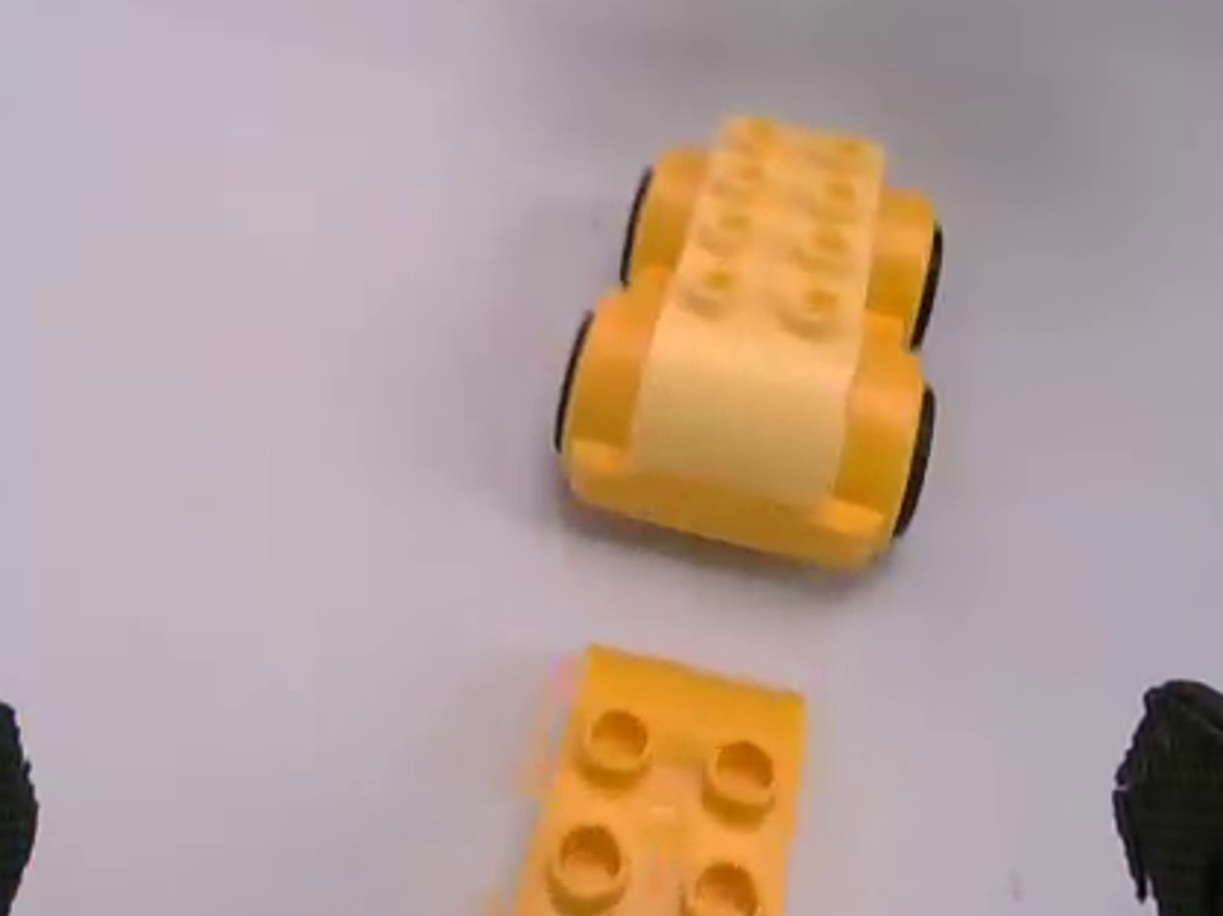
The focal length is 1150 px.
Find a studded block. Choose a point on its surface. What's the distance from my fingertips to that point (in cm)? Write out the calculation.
Where the fingertips would meet: at (581, 753), depth ≈ 9.5 cm
Studded block: at (653, 858), depth ≈ 13.8 cm
Forward = object depth - fingertip depth = 13.8 - 9.5 = 4.3 cm
Right of the fingertips ≈ 0.9 cm
Down from the fingertips ≈ 2.8 cm
Straight-line distance = √(forward² + right² + down²) = √(4.3² + 0.9² + 2.8²) = 5.2 cm
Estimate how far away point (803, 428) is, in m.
0.175
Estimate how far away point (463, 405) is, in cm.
22.1
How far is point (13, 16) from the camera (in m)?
0.323
